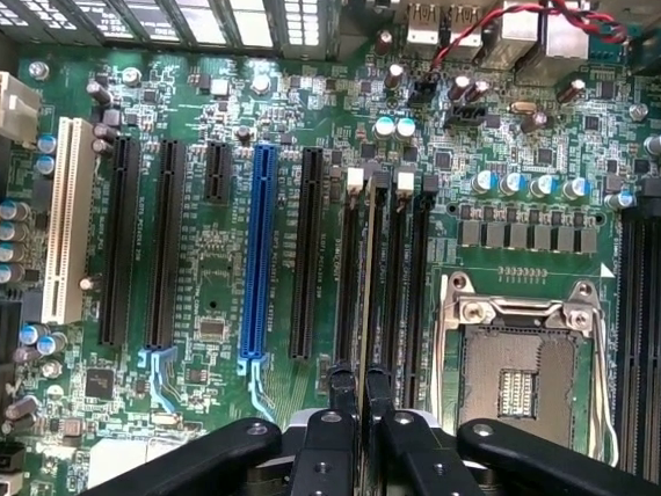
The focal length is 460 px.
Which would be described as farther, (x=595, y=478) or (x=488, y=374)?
(x=488, y=374)

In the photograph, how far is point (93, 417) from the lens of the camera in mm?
194

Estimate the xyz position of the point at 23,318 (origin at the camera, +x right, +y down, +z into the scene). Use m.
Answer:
(-0.132, 0.030, 0.192)

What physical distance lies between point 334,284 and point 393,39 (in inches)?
4.40

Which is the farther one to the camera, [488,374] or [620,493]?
[488,374]

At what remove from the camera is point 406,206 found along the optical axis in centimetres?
19.8

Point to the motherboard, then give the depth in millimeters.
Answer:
(206,318), 198 millimeters

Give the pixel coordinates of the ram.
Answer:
(369, 294)

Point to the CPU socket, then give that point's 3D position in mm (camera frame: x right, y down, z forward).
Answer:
[517, 371], at (81, 54, 198)

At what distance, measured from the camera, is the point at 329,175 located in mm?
203

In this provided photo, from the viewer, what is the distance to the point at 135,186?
0.645 feet

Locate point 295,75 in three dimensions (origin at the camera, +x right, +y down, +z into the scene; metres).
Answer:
(-0.016, -0.077, 0.205)

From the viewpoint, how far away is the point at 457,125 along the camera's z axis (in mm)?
205

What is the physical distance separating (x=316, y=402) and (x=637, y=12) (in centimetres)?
21.1

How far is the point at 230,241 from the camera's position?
0.200m

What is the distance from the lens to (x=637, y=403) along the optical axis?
199mm

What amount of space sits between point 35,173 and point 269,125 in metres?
0.106

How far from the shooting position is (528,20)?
0.180 meters

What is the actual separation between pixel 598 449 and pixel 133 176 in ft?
0.767

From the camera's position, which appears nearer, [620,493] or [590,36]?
[620,493]
